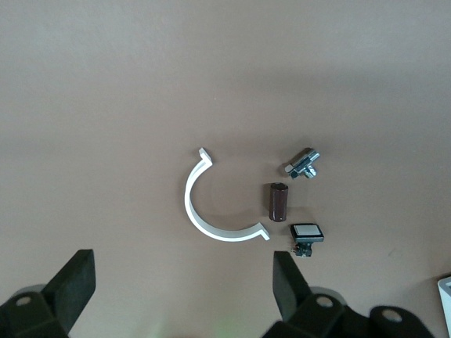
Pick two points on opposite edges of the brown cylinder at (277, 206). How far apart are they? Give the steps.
Actual span ≈ 6.7 cm
Endpoints: (277, 221), (279, 182)
Span in pixels = √((279 - 277)² + (221 - 182)²) = 39 px
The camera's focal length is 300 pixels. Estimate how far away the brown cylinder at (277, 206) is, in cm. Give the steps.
Depth = focal length · actual span / span in pixels = 300 · 6.7 / 39 = 51.5 cm
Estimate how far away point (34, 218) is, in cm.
54.5
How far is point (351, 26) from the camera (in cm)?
44.1
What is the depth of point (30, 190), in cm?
52.7
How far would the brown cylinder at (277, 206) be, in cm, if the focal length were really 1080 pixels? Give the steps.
Depth = focal length · actual span / span in pixels = 1080 · 6.7 / 39 = 185.5 cm
